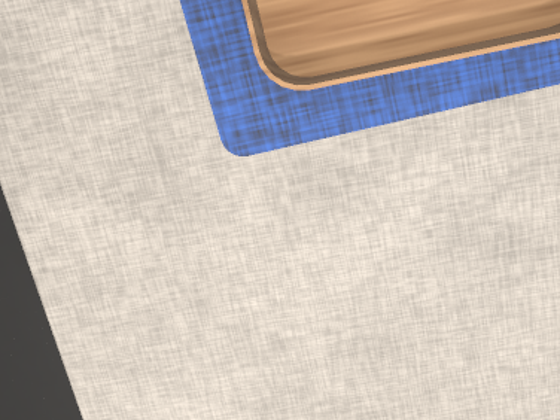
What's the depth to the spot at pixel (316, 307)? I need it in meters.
roughly 0.374 m
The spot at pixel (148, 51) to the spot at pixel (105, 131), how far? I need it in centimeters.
roughly 5.2 cm
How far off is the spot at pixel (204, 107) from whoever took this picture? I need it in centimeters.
roughly 34.0 cm
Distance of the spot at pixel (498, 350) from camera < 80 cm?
yes
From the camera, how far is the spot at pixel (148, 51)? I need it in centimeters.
roughly 33.3 cm
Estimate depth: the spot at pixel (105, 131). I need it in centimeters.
roughly 35.0 cm
